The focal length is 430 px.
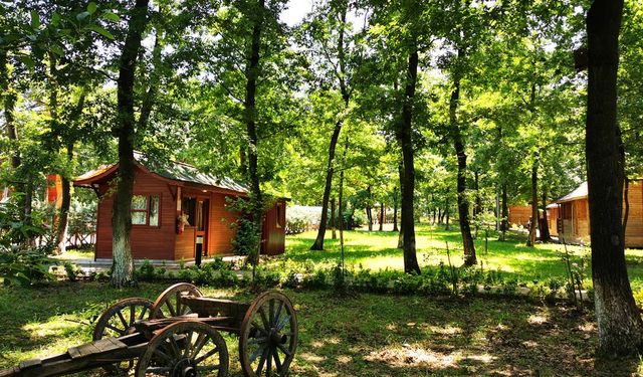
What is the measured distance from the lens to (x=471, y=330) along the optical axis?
728 cm

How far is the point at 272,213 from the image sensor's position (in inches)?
760

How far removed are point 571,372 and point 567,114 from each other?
12.1 meters

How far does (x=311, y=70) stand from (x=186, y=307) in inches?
521

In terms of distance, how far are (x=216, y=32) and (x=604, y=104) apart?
11.2 meters

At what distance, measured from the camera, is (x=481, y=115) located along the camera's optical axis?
1288cm

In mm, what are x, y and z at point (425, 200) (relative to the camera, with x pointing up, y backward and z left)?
(-1540, -54719, -13284)

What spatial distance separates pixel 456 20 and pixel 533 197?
1829cm

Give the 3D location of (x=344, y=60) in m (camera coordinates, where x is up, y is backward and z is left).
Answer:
(5.52, -18.55, -0.98)

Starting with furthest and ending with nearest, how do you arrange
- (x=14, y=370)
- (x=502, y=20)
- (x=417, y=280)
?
(x=417, y=280) > (x=502, y=20) > (x=14, y=370)

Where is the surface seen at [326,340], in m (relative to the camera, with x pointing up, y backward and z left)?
(-2.34, -6.61, -0.07)

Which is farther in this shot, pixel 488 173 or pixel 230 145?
pixel 488 173

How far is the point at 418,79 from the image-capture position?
1268cm

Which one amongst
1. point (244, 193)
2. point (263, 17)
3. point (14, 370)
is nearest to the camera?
point (14, 370)

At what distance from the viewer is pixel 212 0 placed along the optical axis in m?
11.3

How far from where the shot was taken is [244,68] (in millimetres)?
15352

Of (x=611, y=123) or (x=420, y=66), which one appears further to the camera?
(x=420, y=66)

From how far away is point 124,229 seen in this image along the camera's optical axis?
10266 millimetres

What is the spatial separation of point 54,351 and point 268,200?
290 inches

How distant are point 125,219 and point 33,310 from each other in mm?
2752

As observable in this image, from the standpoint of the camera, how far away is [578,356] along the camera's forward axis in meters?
5.80

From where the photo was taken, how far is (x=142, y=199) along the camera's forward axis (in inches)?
626

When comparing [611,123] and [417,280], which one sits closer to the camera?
[611,123]
